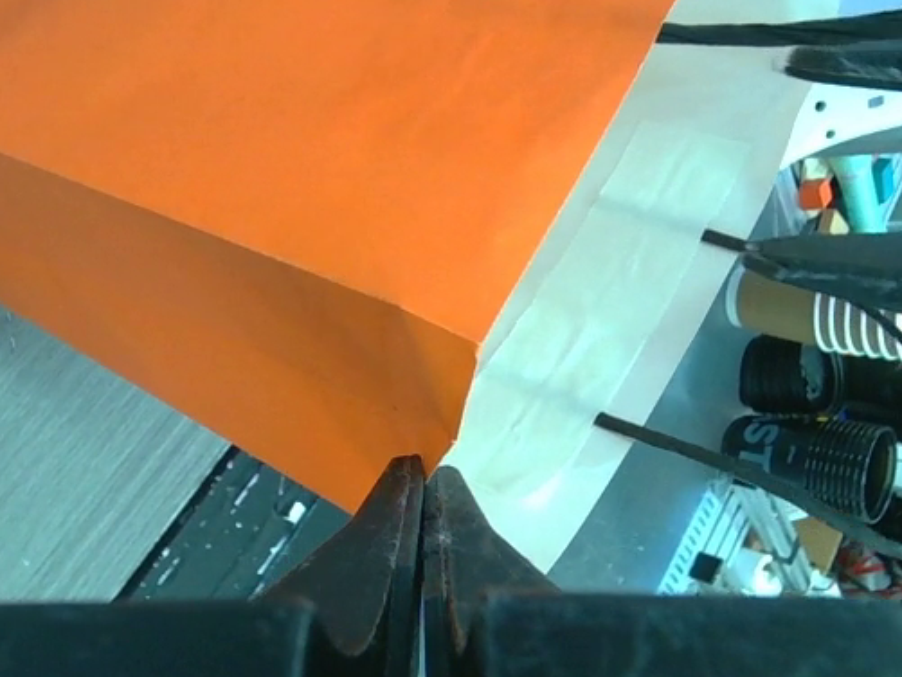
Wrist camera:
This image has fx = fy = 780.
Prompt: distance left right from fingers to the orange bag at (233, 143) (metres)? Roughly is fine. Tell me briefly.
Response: Around 0.03 meters left.

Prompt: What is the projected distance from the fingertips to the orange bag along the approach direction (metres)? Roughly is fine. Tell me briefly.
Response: 0.04 meters.

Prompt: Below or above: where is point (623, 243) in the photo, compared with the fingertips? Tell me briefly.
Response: In the photo, point (623, 243) is above the fingertips.

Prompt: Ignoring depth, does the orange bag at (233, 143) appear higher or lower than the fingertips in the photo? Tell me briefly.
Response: The orange bag at (233, 143) is higher in the photo.

